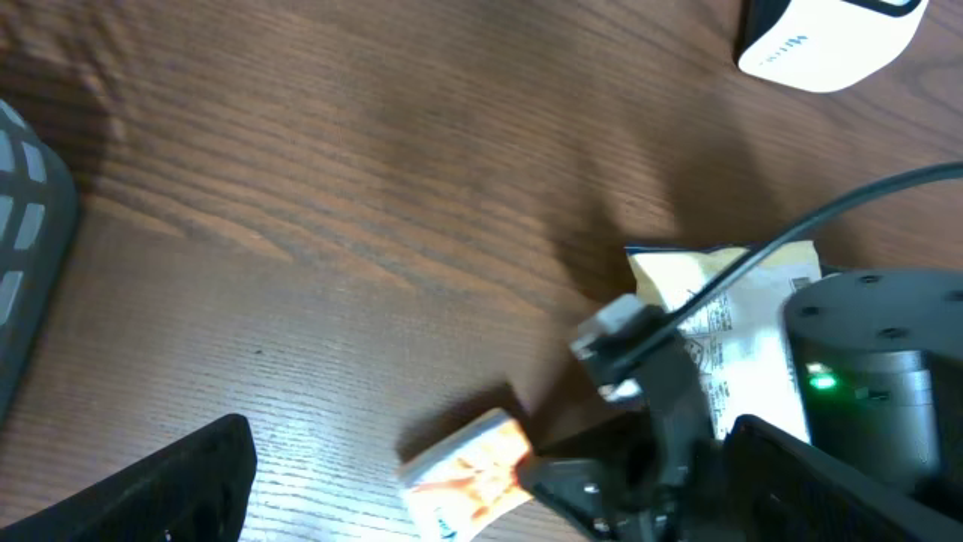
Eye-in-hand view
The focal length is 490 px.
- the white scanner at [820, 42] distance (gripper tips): 13 in
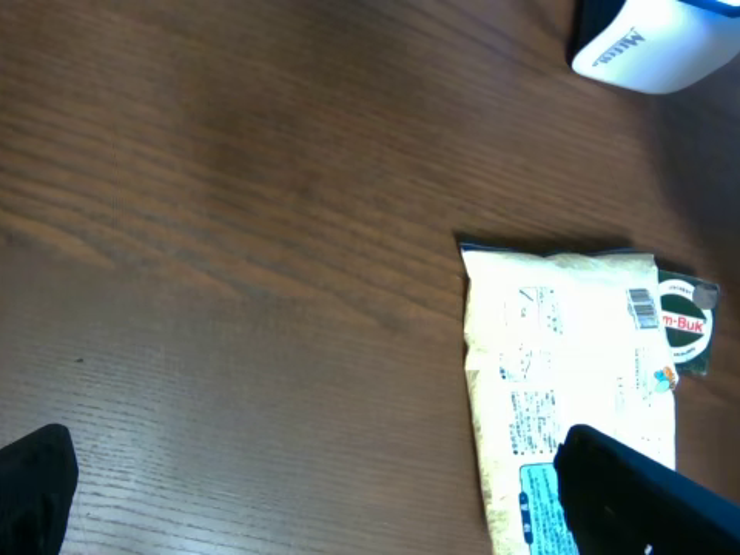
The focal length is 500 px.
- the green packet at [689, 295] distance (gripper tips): 14 in
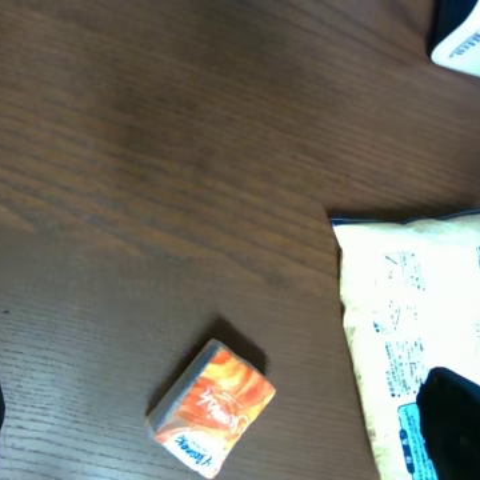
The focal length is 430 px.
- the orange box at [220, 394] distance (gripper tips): 8 in
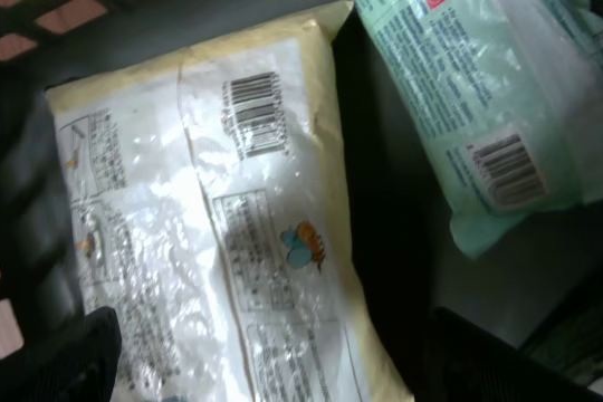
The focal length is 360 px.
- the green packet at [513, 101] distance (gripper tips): 4 in
